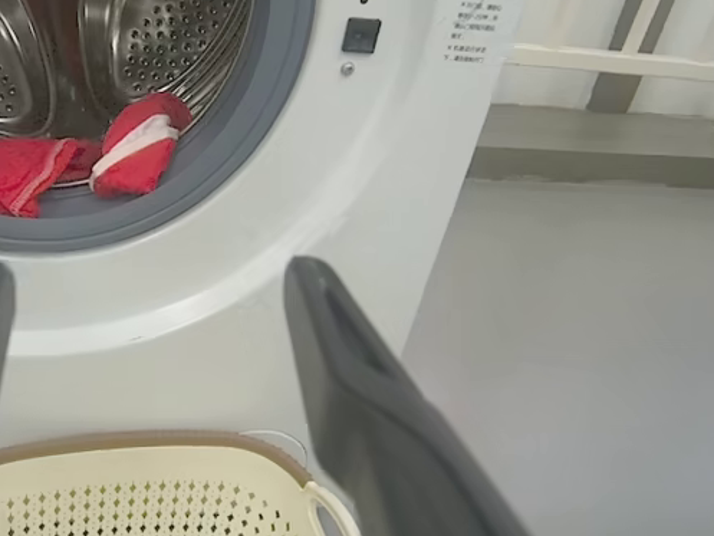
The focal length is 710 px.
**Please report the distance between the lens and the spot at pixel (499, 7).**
44.5 cm.

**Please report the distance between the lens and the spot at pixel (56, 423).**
51.4 cm.

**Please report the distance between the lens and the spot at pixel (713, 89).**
181.6 cm.

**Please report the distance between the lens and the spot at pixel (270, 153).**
46.8 cm.

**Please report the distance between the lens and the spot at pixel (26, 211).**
43.6 cm.

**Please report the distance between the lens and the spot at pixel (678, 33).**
166.1 cm.

